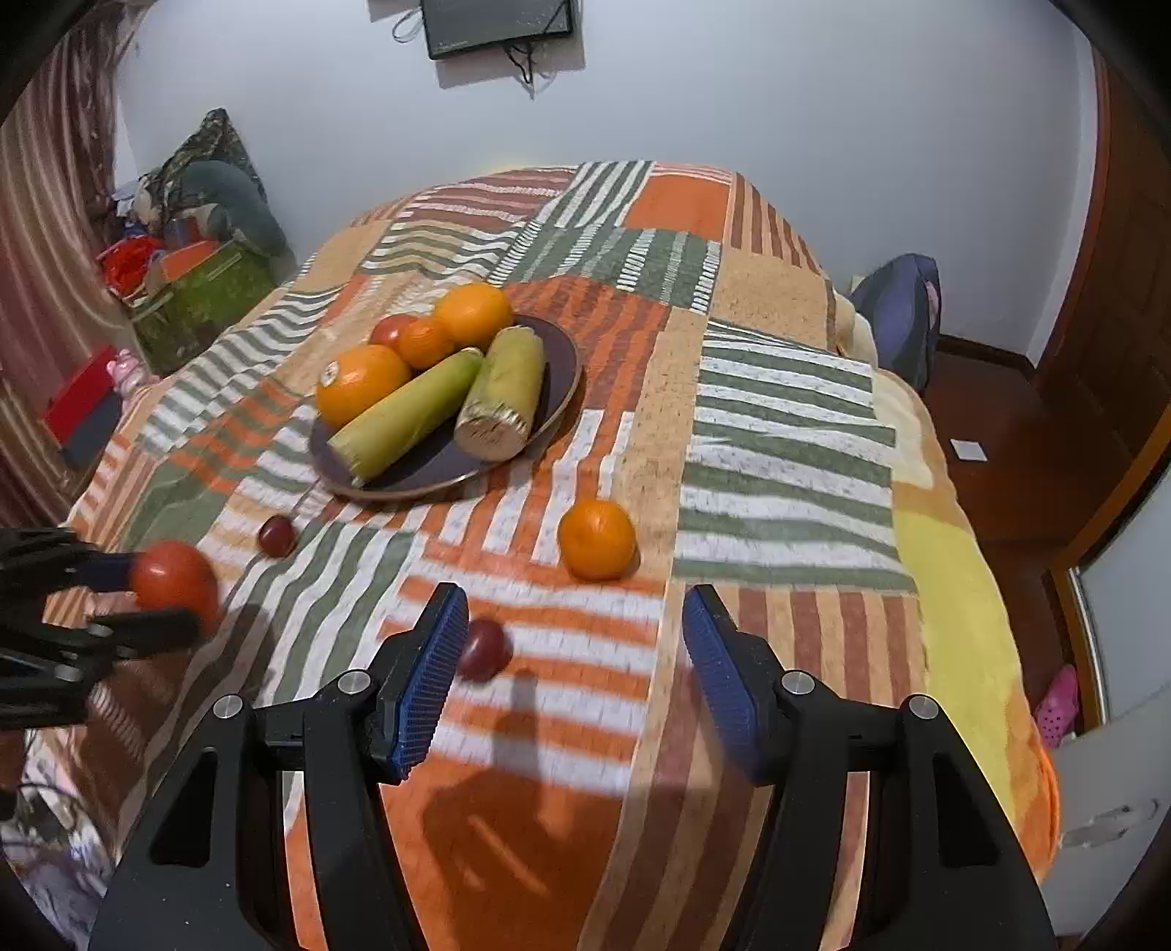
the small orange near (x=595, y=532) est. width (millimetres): 33
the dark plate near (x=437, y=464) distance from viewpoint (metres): 0.247
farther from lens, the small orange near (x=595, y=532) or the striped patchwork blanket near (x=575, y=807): small orange
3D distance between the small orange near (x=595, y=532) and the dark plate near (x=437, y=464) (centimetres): 11.0
